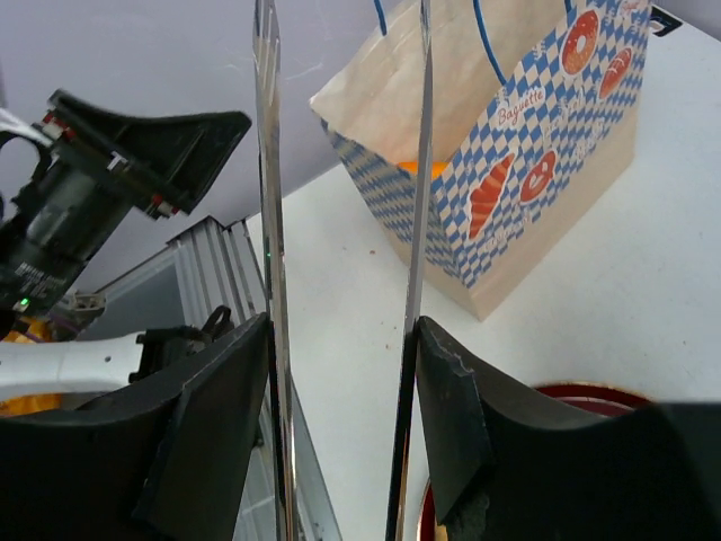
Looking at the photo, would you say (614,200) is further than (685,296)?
Yes

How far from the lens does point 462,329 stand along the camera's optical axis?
525mm

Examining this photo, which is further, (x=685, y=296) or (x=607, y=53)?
(x=685, y=296)

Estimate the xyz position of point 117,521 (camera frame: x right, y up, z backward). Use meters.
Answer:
(-0.035, -0.035, -0.062)

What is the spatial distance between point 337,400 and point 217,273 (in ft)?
1.017

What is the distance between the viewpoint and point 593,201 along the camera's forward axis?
1.715 feet

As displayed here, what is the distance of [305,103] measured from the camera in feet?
2.148

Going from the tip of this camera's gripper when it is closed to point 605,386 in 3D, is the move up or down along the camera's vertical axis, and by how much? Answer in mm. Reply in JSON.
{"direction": "down", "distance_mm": 89}

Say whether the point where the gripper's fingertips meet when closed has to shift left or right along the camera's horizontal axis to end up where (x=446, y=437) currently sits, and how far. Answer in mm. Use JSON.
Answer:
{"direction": "right", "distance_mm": 25}

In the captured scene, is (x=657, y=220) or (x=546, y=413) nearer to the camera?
(x=546, y=413)

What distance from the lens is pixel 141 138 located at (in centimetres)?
28.2

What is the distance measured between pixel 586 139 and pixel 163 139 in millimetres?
373

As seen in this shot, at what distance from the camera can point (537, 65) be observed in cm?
31.6

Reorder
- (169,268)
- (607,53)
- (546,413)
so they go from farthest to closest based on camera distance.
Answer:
(169,268)
(607,53)
(546,413)

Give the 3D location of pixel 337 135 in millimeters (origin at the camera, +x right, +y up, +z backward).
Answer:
(-19, 114, -357)

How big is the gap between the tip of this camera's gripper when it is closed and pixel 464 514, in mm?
78

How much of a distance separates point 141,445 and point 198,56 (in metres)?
0.603

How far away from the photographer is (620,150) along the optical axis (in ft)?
1.624

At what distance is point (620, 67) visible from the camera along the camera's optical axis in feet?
1.287

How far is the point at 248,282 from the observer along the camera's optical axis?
69.6cm

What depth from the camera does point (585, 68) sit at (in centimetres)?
35.5

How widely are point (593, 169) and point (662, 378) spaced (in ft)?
0.734

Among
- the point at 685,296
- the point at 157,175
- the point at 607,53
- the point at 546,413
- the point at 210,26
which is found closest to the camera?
the point at 546,413

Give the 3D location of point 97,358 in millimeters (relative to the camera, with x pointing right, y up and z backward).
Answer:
(-293, -91, -486)

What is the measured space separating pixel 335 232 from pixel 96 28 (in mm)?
378

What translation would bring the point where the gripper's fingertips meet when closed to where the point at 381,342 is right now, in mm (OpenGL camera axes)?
(32, -65, -408)

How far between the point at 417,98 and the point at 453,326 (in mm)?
260
